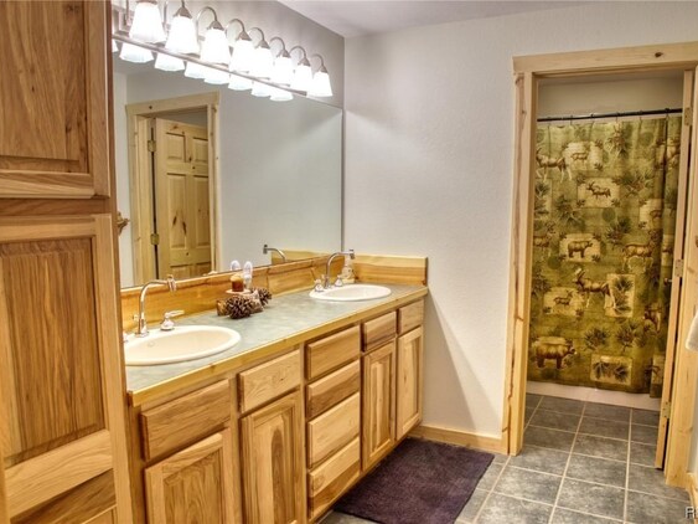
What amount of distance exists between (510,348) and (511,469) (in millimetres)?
611

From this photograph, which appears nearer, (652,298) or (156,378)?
(156,378)

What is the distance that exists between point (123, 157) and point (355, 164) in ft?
4.83

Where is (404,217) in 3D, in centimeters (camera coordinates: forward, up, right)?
(304, 25, 32)

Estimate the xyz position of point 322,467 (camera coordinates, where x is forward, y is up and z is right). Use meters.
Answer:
(2.13, -0.81, -0.10)

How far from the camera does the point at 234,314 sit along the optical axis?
7.03 feet

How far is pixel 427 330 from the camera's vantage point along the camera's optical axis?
3.06 m

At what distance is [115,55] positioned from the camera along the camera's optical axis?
189 cm

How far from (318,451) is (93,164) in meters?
1.42

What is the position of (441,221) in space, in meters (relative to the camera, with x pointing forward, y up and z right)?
(2.95, 0.22, 0.51)

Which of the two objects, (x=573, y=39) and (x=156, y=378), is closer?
(x=156, y=378)

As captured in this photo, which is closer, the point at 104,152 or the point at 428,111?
the point at 104,152

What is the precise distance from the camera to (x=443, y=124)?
2889 millimetres

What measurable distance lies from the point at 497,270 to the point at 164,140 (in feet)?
5.75

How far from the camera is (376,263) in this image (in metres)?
3.14

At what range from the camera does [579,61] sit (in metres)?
2.55

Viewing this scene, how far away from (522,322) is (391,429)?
881 millimetres

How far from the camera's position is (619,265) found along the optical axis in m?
3.47

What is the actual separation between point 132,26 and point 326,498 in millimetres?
1896

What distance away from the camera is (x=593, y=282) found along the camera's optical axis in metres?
3.56

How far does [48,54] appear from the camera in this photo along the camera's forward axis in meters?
0.99

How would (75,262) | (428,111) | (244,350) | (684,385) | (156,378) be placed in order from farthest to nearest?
(428,111) → (684,385) → (244,350) → (156,378) → (75,262)

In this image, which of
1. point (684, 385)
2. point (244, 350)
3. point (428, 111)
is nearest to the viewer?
point (244, 350)
